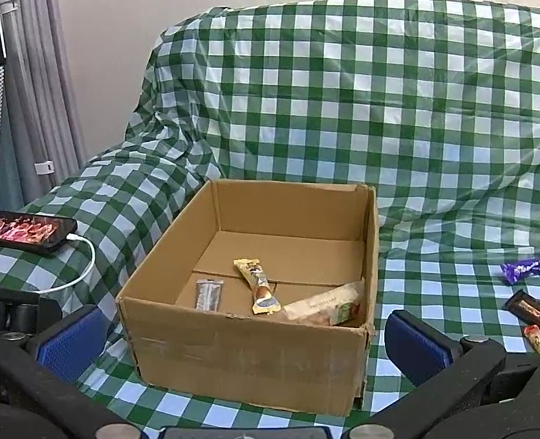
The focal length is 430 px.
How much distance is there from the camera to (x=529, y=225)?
0.715 meters

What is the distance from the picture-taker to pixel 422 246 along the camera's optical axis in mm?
736

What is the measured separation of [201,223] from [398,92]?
43.4 cm

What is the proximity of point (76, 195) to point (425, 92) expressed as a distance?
63.9cm

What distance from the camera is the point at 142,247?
667 mm

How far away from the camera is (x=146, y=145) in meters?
0.813

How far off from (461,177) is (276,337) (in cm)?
51.1

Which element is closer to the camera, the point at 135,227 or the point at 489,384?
the point at 489,384

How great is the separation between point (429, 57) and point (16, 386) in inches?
32.39

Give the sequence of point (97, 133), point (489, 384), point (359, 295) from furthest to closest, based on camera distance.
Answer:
point (97, 133) → point (359, 295) → point (489, 384)

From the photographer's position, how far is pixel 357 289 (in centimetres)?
53.6

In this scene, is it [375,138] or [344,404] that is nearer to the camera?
[344,404]

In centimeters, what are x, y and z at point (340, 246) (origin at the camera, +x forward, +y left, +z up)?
(70.8, -11.7, -4.5)

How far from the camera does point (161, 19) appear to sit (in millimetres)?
976

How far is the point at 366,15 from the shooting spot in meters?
0.746

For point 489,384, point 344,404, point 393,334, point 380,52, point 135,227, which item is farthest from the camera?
point 380,52

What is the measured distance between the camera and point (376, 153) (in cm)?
79.0

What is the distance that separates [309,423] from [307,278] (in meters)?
0.246

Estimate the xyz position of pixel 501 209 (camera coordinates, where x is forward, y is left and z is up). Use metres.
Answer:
(0.736, -0.442, 0.017)

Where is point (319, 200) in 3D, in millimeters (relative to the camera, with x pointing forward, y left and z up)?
(706, -81, 31)

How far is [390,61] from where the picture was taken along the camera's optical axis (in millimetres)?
751

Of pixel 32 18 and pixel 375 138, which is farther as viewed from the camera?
pixel 32 18

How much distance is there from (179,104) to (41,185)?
423mm
